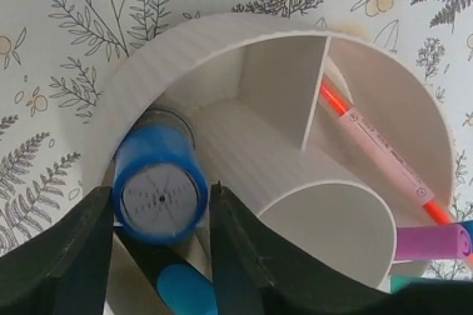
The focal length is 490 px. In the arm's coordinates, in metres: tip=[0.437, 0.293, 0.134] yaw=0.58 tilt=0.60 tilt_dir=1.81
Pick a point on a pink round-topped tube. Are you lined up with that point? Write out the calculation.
Pink round-topped tube: at (433, 243)
Spot straight below the gripper: (161, 196)
Error right in the image: about 0.102 m
Error up in the image: about -0.030 m
Image right, in the arm's axes = (cos(yaw), sin(yaw)) = (cos(0.58), sin(0.58)) = (0.836, 0.548)
Image up, in the arm's axes = (-sin(yaw), cos(yaw)) = (-0.548, 0.836)
Move = error right * image right + error up * image up = 0.102 * (0.836, 0.548) + (-0.030) * (-0.548, 0.836) = (0.102, 0.031) m
Target = tip + move = (0.437, 0.293) + (0.102, 0.031) = (0.539, 0.324) m
Distance to move = sqrt(0.102^2 + 0.031^2) = 0.107 m
Lined up (within 0.02 m)? 0.107 >= 0.02, so no
